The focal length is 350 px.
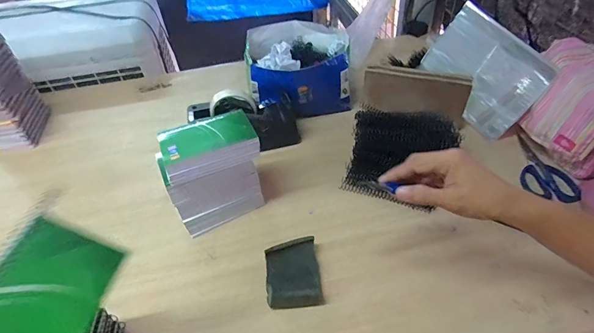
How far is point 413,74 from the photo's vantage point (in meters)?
0.699

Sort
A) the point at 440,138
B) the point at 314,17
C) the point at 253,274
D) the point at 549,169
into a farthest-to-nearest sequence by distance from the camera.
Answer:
the point at 314,17 > the point at 549,169 > the point at 440,138 > the point at 253,274

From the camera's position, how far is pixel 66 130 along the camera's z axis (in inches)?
31.95

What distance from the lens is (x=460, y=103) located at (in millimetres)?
704

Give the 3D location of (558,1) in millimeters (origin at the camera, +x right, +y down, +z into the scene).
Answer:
(547, -346, 730)

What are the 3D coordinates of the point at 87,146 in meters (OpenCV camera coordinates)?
(-0.460, -0.044, 0.767)

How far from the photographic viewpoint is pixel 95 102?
0.884 metres

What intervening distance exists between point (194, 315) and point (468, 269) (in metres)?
0.397

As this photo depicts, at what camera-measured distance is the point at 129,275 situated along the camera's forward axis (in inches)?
20.43

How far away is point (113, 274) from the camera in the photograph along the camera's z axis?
0.312 metres

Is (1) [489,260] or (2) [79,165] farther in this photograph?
(2) [79,165]

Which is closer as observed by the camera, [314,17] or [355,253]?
[355,253]

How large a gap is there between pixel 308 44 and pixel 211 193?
47.2 centimetres

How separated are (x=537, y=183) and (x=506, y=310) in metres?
0.272

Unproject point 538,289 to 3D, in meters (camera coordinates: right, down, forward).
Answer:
(0.331, 0.169, 0.478)

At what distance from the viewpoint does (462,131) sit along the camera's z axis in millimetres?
736

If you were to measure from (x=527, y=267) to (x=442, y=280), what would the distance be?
0.419ft

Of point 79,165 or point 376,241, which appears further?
point 79,165

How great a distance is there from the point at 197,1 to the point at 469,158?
6.262ft

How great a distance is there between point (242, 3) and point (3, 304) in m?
2.097

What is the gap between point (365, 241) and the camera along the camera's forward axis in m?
0.549

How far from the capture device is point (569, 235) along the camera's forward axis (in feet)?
1.123

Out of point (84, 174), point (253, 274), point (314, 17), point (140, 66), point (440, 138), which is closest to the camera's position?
point (253, 274)
